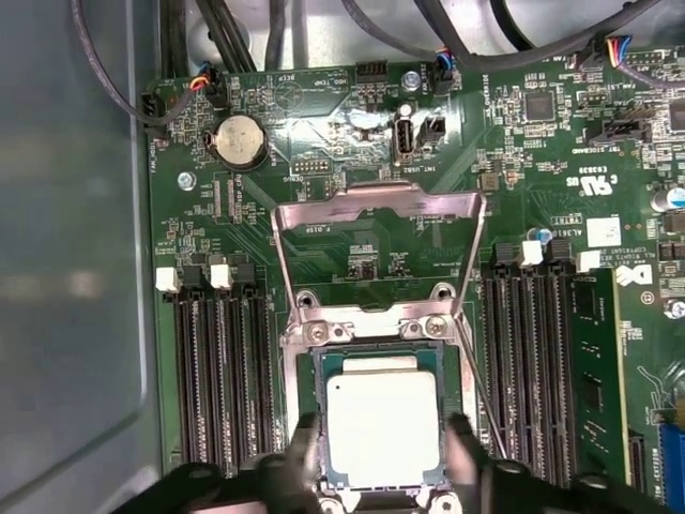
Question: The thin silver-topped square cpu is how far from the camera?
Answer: 6 in

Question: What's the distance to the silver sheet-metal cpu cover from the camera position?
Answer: 4 in

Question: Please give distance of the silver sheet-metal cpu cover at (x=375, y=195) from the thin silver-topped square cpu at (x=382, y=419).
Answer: 4 in

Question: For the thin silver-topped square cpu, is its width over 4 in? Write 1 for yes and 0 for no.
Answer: 0

